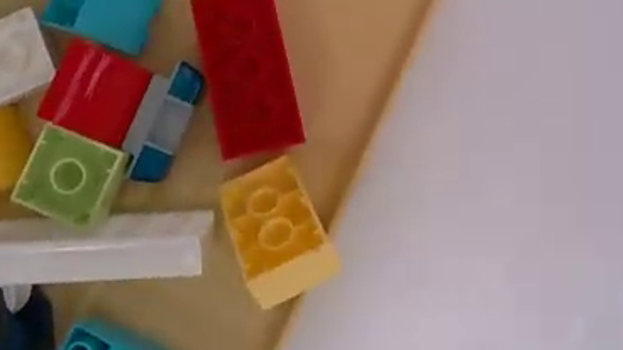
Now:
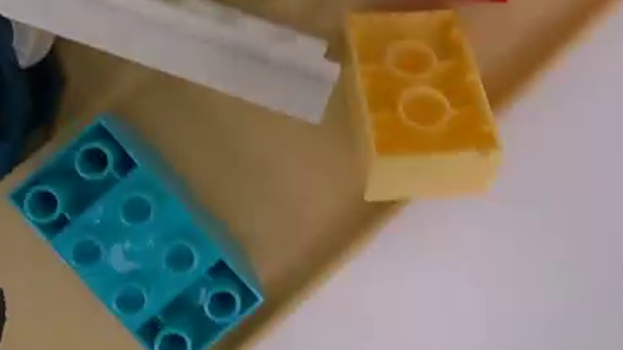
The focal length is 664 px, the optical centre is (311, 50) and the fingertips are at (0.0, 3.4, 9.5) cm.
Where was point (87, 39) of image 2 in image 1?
[43, 281]
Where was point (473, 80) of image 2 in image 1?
[304, 200]
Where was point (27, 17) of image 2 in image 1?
[4, 282]
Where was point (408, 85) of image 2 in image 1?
[264, 221]
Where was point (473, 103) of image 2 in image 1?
[307, 217]
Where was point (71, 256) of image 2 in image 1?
out of view
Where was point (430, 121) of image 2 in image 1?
[281, 241]
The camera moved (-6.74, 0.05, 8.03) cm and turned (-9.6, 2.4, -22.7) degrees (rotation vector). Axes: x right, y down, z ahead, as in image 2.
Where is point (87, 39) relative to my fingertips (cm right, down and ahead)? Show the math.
Match in image 1: (43, 281)
Lens distortion: small
Corrected for the turn = (43, 281) rotated by (9.6, -2.4, 22.7) degrees = (-28, 45)
Parallax in x = -28 − 87 = -115 px
Pixels from centre = -28 − 311 = -339 px
Depth = (focal length × move right − pixels from centre × move ahead) / parallax = (664 × (-6.74) − (-339) × 8.03) / (-115) = (-4475.36 − (-2722.17)) / (-115) = -1753.19 / (-115) = 15.2 cm
Right of the camera = (x − centre x) × depth / focal length = (87 − 311) × 15.2 / 664 = -5.1 cm
Down from the camera = (y − centre y) × depth / focal length = (39 − 50) × 15.2 / 664 = -0.3 cm
From the fingertips = (right, down, depth) − fingertips = (-5.1, -0.3, 15.2) − (0.0, 3.4, 9.5) = (-5.1, -3.7, 5.7) cm
Between the fingers? no
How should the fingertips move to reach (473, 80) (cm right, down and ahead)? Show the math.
Match in image 1: (304, 200)
Lens distortion: small
Corrected for the turn = (304, 200) rotated by (9.6, -2.4, 22.7) degrees = (243, 70)
Parallax in x = 243 − 473 = -230 px
Pixels from centre = 243 − 311 = -68 px
Depth = (focal length × move right − pixels from centre × move ahead) / parallax = (664 × (-6.74) − (-68) × 8.03) / (-230) = (-4475.36 − (-546.04)) / (-230) = -3929.32 / (-230) = 17.1 cm
Right of the camera = (x − centre x) × depth / focal length = (473 − 311) × 17.1 / 664 = 4.2 cm
Down from the camera = (y − centre y) × depth / focal length = (80 − 50) × 17.1 / 664 = 0.8 cm
From the fingertips = (right, down, depth) − fingertips = (4.2, 0.8, 17.1) − (0.0, 3.4, 9.5) = (4.2, -2.6, 7.6) cm
Between the fingers? no
